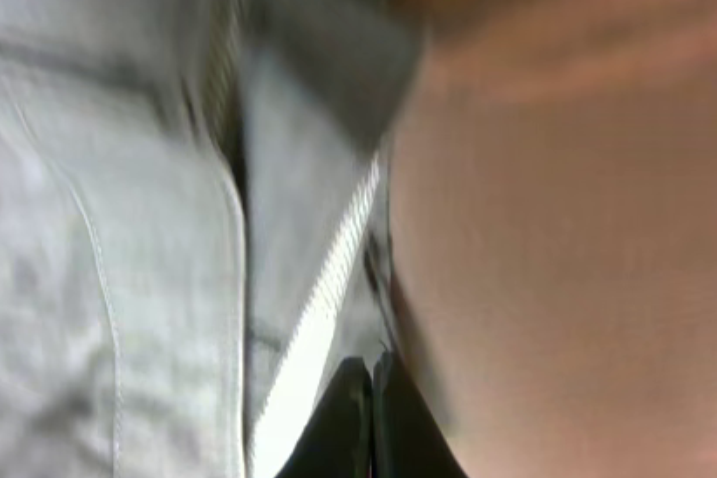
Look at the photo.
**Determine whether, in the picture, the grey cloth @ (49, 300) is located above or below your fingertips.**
In the picture, the grey cloth @ (49, 300) is above the fingertips.

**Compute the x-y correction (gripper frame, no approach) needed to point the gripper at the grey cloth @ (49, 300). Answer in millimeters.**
The in-plane displacement from the gripper axis to the grey cloth @ (49, 300) amounts to 99 mm to the left and 31 mm down.

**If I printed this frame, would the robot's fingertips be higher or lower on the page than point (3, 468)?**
The robot's fingertips are higher in the frame.

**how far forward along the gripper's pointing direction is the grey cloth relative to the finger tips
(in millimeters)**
In the gripper's forward direction, the gap from the tips to the grey cloth measures 70 mm.

